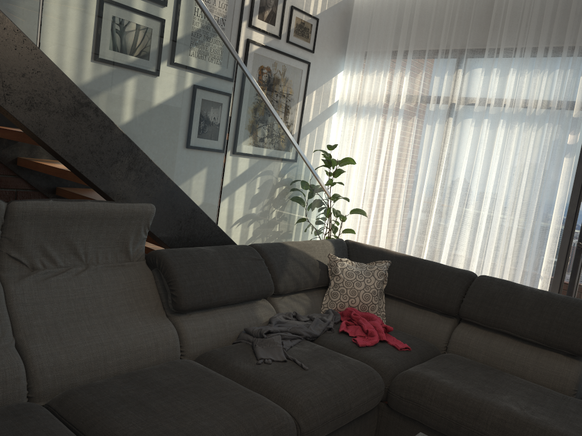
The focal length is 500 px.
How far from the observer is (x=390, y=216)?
16.3 ft

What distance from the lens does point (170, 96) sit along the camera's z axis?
248cm

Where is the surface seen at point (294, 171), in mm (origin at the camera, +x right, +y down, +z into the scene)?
(20, -304, 3304)

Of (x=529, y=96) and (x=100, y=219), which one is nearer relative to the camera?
(x=100, y=219)

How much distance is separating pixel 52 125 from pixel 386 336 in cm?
190

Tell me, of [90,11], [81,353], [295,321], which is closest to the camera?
[81,353]

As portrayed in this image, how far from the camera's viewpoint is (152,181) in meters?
2.44

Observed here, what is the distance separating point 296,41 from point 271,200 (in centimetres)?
221

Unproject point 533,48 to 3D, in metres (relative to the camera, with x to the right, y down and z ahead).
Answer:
(2.00, -1.40, 4.16)

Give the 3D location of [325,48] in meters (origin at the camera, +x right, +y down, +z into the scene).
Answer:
(0.36, -1.72, 5.12)

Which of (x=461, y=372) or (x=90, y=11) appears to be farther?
(x=461, y=372)

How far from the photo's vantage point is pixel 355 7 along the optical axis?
17.0 ft

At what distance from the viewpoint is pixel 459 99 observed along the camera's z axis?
4497mm

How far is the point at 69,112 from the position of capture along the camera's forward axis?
2077 millimetres

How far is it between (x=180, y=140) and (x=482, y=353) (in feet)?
6.34

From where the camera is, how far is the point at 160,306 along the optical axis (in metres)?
2.27

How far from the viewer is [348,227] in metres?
5.25

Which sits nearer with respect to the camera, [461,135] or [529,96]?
[529,96]

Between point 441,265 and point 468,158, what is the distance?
1.72m

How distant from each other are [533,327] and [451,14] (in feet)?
10.6

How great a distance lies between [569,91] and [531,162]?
23.8 inches

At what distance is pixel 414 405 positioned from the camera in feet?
7.18

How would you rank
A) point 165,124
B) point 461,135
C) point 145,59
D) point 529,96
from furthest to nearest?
point 461,135
point 529,96
point 165,124
point 145,59
